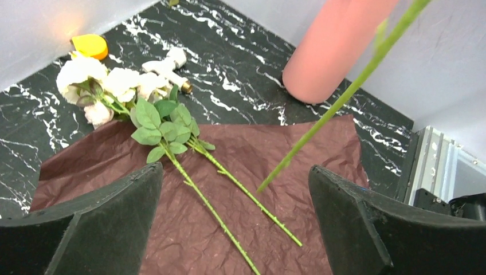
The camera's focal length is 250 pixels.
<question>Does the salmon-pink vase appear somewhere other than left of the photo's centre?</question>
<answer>yes</answer>
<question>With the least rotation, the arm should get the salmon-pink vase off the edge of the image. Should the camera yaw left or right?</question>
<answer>left</answer>
